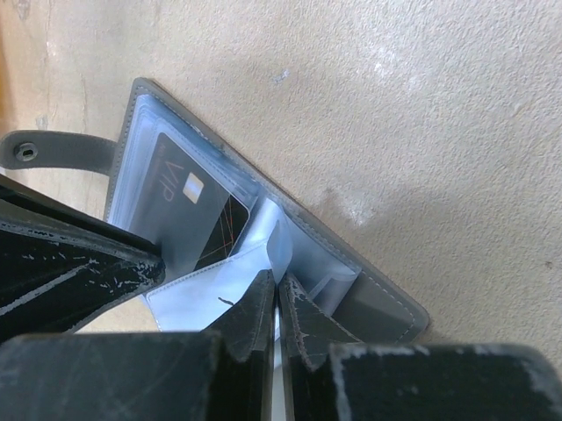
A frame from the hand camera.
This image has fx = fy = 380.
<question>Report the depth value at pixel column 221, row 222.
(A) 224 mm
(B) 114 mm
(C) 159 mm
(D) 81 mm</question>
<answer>(C) 159 mm</answer>
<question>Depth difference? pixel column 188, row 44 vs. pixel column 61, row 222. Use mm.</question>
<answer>23 mm</answer>
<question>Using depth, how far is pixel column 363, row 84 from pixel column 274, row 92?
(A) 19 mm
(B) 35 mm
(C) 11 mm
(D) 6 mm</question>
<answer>(B) 35 mm</answer>
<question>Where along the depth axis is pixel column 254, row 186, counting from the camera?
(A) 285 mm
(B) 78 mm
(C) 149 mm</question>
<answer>(C) 149 mm</answer>
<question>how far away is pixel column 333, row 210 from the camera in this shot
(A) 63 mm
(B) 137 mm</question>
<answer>(B) 137 mm</answer>
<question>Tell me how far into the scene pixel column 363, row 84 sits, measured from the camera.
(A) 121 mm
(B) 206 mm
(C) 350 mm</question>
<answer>(A) 121 mm</answer>
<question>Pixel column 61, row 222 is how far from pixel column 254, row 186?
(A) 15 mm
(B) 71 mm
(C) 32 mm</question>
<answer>(B) 71 mm</answer>
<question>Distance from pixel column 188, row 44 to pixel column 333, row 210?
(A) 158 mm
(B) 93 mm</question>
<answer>(B) 93 mm</answer>
